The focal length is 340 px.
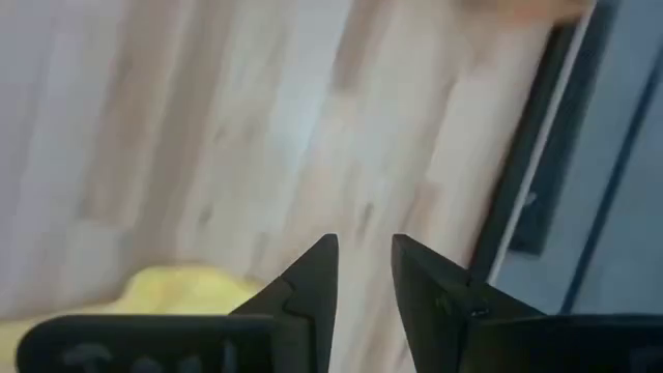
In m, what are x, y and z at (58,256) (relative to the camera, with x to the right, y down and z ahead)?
(-0.236, 0.059, 0.285)

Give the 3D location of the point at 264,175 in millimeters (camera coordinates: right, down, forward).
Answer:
(-66, -12, 320)

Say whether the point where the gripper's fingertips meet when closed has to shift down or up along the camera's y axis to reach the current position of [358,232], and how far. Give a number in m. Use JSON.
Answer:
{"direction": "down", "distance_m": 0.029}

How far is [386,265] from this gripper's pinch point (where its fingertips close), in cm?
27.4

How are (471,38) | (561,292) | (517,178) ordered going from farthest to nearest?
(561,292) → (517,178) → (471,38)

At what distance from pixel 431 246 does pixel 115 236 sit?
31.7cm

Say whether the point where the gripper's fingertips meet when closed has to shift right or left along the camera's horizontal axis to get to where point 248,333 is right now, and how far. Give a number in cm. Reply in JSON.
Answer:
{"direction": "left", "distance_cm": 1.9}

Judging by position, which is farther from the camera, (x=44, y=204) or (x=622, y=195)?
(x=622, y=195)

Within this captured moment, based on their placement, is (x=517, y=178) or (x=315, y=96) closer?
(x=315, y=96)

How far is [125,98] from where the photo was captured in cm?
27.9

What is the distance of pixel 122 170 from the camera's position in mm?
287

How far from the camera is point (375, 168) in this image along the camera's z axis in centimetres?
34.8

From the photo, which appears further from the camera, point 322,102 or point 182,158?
point 322,102

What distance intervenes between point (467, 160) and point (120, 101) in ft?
1.134

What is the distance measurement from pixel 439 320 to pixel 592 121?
72.58 inches

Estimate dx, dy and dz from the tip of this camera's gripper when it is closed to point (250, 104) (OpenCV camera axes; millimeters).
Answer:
(-87, -95, 197)

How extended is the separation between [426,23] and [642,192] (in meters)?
1.943

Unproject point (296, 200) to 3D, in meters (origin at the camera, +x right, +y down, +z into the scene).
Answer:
(-0.037, 0.012, 0.331)

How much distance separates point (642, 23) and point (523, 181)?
174.8cm

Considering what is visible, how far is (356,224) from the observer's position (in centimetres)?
35.3

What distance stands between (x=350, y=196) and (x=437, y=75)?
0.513 feet

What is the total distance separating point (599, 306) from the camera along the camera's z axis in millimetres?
1681

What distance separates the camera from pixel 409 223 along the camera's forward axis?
0.369m

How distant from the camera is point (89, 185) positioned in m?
0.283

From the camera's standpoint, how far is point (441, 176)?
37.0 cm

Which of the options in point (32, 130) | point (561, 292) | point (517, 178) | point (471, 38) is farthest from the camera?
point (561, 292)

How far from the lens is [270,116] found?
1.026 feet
